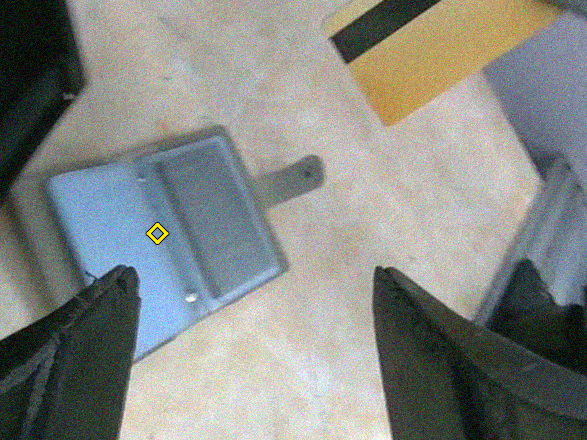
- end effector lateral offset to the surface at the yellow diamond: left: 5 cm
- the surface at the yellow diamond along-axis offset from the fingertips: 11 cm
